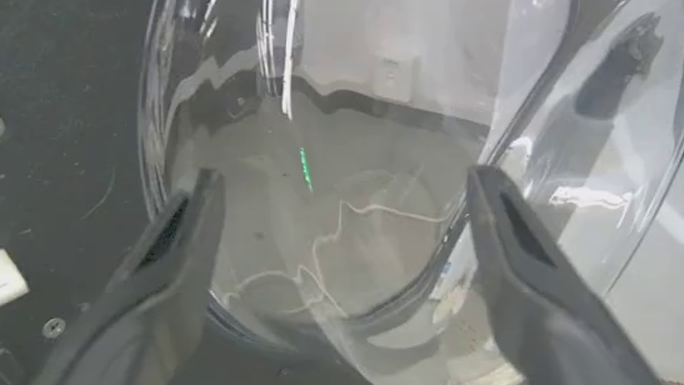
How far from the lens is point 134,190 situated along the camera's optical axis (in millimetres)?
206

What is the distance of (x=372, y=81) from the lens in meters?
0.208

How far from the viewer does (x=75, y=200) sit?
19.5 centimetres

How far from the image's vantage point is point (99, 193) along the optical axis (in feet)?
0.653

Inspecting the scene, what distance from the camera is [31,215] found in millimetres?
190

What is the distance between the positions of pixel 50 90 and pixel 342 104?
90 mm

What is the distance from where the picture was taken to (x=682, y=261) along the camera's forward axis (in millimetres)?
533

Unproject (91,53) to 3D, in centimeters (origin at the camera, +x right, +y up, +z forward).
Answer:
(-7.5, 4.2, 18.2)

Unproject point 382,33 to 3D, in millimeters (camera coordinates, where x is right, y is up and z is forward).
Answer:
(14, 54, 205)

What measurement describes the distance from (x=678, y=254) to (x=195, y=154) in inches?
18.92

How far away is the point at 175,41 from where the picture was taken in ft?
0.633

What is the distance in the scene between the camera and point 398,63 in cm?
21.0

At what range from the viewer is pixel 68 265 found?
20.0cm

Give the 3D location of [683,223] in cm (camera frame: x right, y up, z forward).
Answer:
(29.9, -2.7, 53.0)
